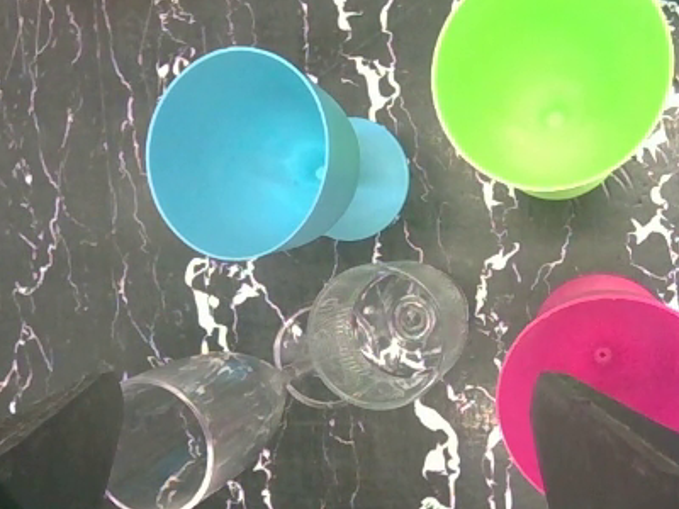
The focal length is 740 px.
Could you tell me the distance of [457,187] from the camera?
43.9 cm

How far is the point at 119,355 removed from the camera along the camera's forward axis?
51.4 cm

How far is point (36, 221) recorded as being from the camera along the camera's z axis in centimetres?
53.0

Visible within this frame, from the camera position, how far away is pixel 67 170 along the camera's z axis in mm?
520

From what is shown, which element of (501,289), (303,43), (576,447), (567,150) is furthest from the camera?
(303,43)

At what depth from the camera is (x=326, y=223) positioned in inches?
12.83

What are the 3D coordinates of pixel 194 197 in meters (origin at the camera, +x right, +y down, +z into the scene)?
(-0.064, -0.025, 0.327)

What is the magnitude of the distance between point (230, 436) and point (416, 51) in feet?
0.870

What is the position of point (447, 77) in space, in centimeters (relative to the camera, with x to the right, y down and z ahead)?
(4.0, -6.5, 27.5)

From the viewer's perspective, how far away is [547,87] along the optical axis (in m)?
0.272

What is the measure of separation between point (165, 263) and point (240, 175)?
6.41 inches

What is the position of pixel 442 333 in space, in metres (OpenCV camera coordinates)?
(0.048, 0.037, 0.341)

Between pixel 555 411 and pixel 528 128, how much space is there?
0.534 feet

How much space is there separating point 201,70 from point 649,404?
217mm

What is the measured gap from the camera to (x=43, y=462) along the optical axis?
0.108m

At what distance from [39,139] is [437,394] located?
33.0 centimetres

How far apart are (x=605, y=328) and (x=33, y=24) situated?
449mm

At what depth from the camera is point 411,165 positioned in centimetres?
44.7

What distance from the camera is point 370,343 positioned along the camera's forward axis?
351 millimetres

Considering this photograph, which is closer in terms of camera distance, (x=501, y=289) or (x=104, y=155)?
(x=501, y=289)

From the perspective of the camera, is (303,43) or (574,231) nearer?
(574,231)

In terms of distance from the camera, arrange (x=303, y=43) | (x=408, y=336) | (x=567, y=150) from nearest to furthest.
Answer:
(x=567, y=150) → (x=408, y=336) → (x=303, y=43)

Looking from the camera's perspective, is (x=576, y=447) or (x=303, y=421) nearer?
(x=576, y=447)
